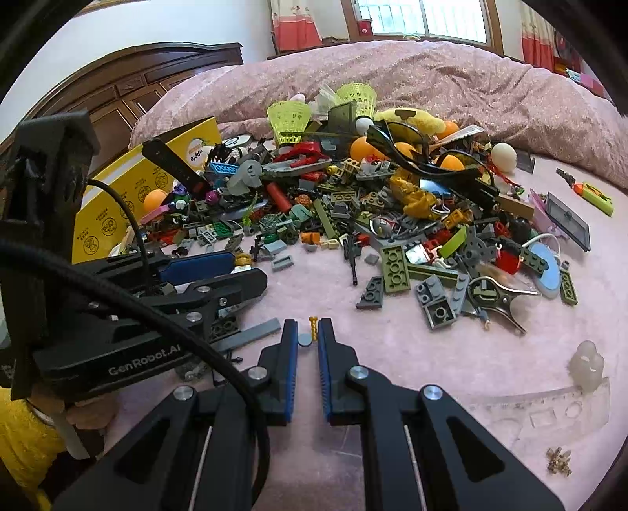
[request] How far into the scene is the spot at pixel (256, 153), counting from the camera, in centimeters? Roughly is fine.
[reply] 26 cm.
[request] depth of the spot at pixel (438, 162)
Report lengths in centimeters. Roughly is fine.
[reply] 17 cm.
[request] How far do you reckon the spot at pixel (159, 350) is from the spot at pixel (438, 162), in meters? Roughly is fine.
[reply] 0.23 m.
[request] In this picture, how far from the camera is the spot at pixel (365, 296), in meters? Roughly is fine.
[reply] 0.14 m.
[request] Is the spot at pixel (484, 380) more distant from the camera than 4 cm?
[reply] Yes.
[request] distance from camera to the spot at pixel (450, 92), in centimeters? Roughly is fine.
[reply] 30 cm.
